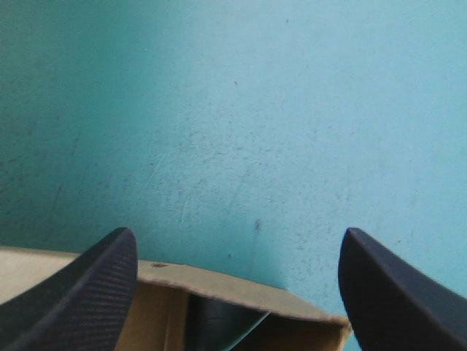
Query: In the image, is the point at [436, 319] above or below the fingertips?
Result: Below
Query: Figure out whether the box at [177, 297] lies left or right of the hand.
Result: Left
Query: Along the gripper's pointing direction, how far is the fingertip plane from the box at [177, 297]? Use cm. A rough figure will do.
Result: 16 cm
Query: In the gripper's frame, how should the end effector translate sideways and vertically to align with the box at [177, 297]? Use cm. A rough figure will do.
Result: 5 cm to the left; 16 cm down
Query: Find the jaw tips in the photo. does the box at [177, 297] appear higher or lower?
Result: Lower
